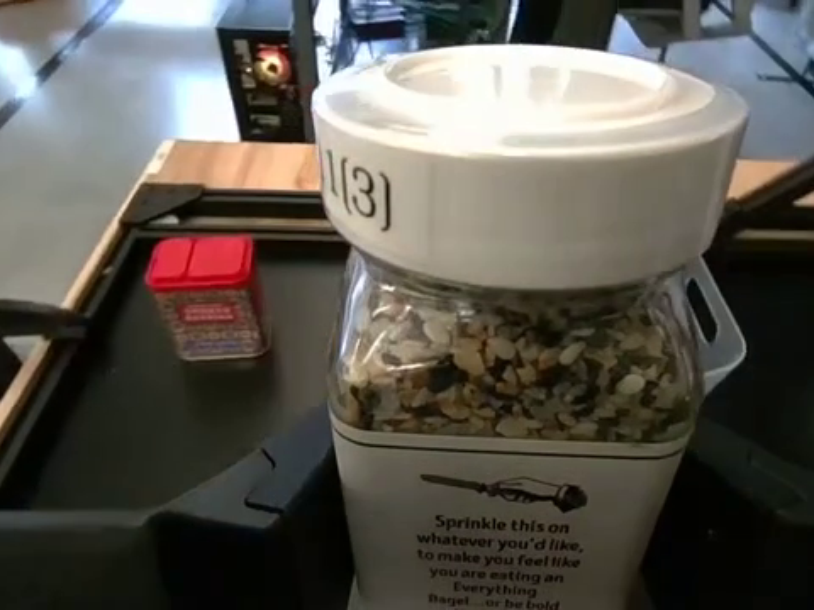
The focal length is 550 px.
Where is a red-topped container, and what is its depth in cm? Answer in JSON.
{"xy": [204, 297], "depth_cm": 36.7}
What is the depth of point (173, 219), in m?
0.50
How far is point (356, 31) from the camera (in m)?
2.78
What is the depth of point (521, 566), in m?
0.07
